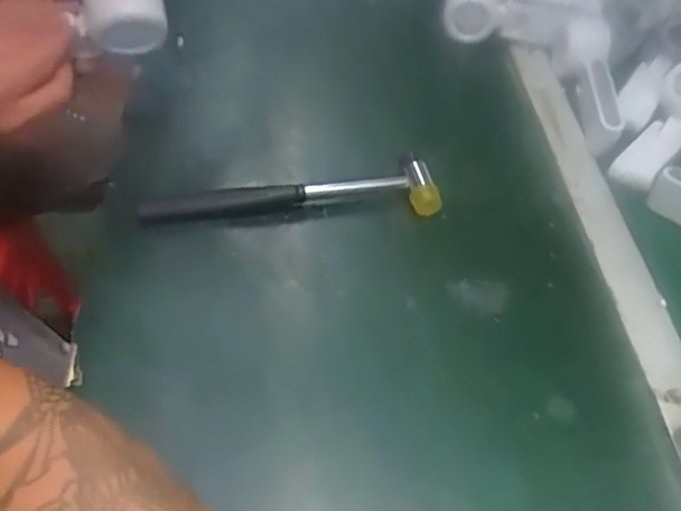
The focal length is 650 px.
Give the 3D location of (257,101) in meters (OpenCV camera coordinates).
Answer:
(-0.076, -0.139, 0.586)

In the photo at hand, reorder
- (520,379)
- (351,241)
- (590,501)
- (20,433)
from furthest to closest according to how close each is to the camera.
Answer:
(351,241), (520,379), (590,501), (20,433)

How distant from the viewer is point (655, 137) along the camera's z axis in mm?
613

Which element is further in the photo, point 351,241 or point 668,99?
point 668,99

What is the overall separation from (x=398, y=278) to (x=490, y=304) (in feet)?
0.233

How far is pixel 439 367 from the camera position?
453 mm

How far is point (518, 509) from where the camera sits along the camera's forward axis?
0.396 meters

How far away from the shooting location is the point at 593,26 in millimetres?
644

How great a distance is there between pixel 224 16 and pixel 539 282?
0.363 metres

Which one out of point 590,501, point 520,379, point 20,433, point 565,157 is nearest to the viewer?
point 20,433

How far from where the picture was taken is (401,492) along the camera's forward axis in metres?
0.406

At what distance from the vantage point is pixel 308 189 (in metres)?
0.513

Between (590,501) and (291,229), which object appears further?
(291,229)

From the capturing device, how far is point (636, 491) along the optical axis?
1.307 feet

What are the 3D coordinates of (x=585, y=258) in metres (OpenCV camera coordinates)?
(0.192, 0.002, 0.508)

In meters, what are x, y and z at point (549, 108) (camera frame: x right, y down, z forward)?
(0.212, -0.150, 0.658)

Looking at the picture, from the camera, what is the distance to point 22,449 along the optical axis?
30.9 centimetres

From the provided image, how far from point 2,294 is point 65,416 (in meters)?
0.374

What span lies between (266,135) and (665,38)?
419 millimetres

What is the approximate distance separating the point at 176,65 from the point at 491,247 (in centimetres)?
28.2

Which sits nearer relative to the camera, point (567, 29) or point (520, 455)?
point (520, 455)

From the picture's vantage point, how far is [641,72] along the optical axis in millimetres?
653

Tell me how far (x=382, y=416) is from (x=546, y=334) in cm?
13.4
